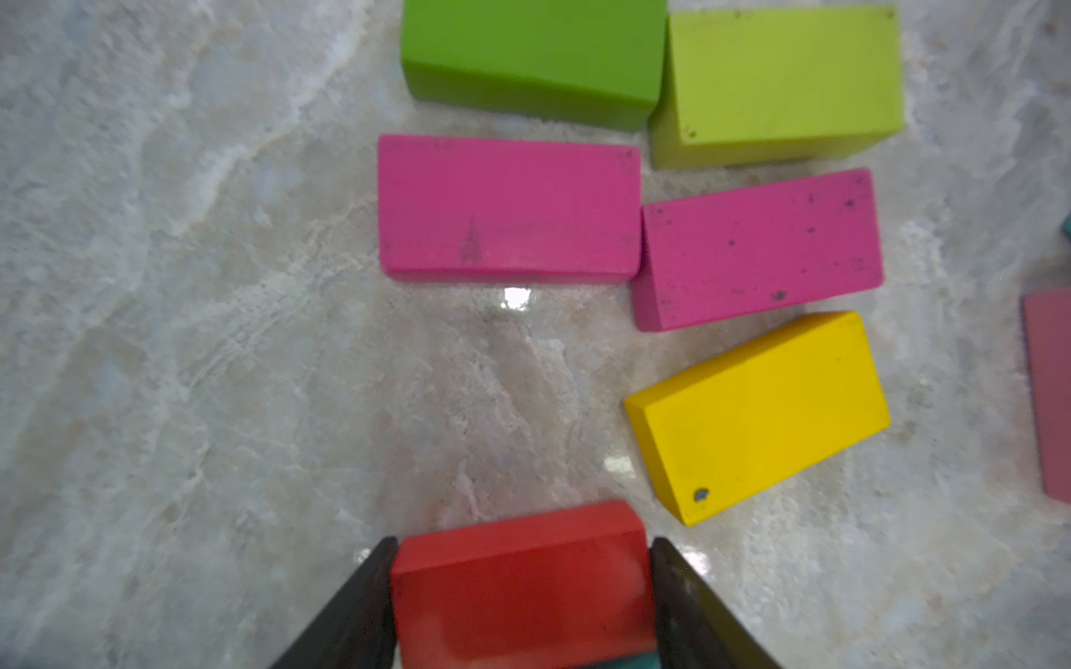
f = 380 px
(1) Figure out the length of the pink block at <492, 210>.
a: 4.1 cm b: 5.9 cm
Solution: b
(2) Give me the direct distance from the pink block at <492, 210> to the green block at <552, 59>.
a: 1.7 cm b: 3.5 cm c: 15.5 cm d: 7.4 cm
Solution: b
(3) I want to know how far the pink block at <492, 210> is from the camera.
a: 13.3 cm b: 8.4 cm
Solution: b
